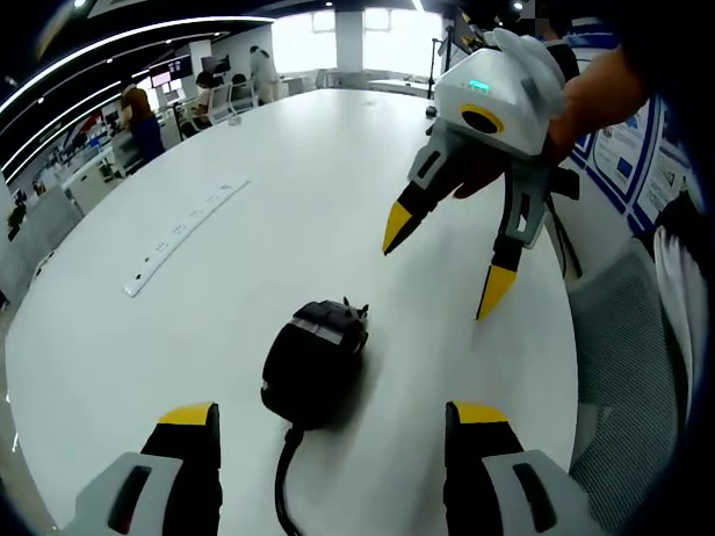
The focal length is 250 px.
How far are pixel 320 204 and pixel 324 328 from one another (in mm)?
269

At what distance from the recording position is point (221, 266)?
0.911ft

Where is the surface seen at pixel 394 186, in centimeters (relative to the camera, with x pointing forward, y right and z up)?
(42.1, 6.6, 14.7)

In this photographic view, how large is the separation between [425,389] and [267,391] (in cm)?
13.4

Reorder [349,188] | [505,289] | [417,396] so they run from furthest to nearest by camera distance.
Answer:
[349,188] → [417,396] → [505,289]

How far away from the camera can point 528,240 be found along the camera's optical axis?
0.15m

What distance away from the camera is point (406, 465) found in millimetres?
146

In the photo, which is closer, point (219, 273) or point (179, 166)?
point (219, 273)

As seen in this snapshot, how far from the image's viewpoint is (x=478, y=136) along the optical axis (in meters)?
0.14

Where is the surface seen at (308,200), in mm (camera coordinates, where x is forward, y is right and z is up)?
(377, -78, 109)

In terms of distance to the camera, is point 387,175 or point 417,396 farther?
point 387,175

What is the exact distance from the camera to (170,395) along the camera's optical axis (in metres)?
0.16

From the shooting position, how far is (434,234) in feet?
1.09

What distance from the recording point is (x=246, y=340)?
214 millimetres

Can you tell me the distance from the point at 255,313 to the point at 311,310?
0.12 metres

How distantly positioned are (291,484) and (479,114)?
0.29m

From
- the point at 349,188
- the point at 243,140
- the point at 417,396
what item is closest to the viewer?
the point at 417,396

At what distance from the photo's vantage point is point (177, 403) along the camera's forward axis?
0.16 metres

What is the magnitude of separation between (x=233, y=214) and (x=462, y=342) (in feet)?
1.21

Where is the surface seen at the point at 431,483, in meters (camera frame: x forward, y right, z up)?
(0.133, 0.063, -0.170)

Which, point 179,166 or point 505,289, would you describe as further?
point 179,166

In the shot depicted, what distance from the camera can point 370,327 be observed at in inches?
9.10

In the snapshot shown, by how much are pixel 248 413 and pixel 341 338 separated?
4.73 inches
